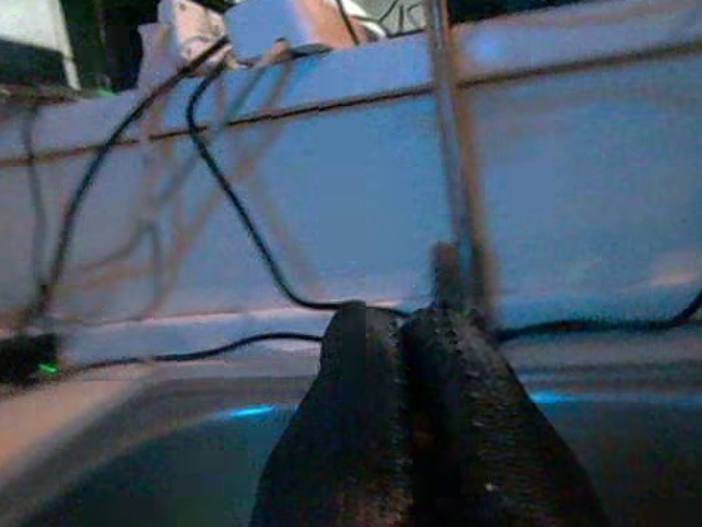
How far does the camera sit from the spot at pixel 462,495?
[A] 6.0 centimetres [B] 3.2 centimetres
Answer:
A
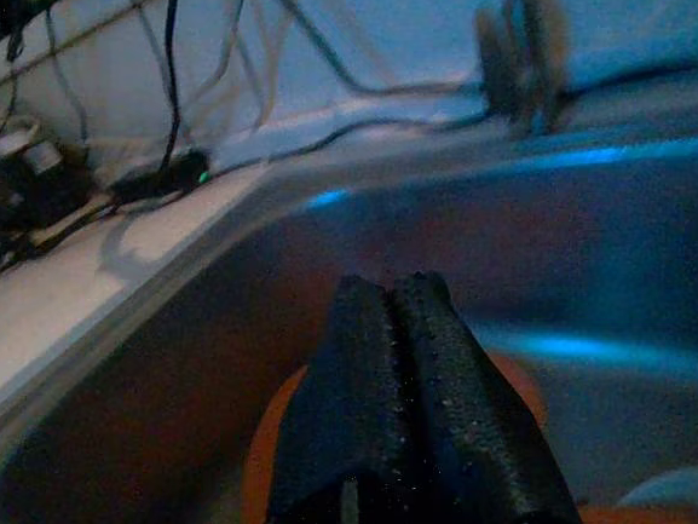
How far does the camera sit from the spot at pixel 509,395?
[A] 6.6 centimetres [B] 1.0 centimetres [C] 3.5 centimetres [D] 1.8 centimetres
Answer:
A
